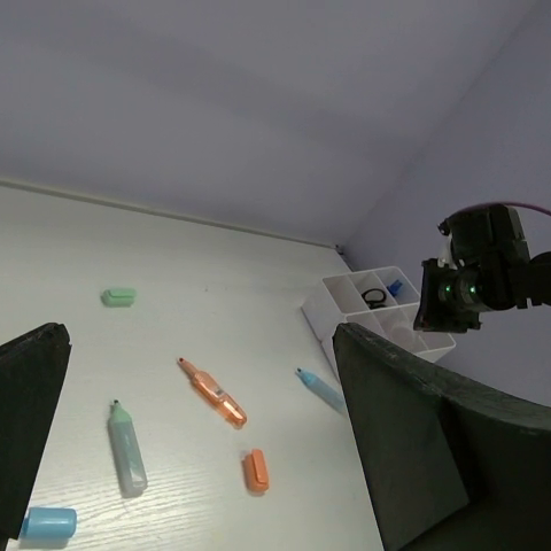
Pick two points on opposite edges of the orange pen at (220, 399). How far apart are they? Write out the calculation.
Actual span ≈ 11.6 cm
Edges: (179, 358), (243, 422)
Apparent span = √((243 - 179)² + (422 - 358)²) = 91 px
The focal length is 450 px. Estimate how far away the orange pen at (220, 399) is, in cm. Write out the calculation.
Distance from the camera = focal length · actual span / apparent span = 450 · 11.6 / 91 = 57.4 cm
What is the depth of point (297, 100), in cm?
81.4
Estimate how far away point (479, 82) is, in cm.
91.0
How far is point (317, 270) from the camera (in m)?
0.982
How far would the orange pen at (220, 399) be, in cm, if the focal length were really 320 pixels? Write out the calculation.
Distance from the camera = focal length · actual span / apparent span = 320 · 11.6 / 91 = 40.8 cm
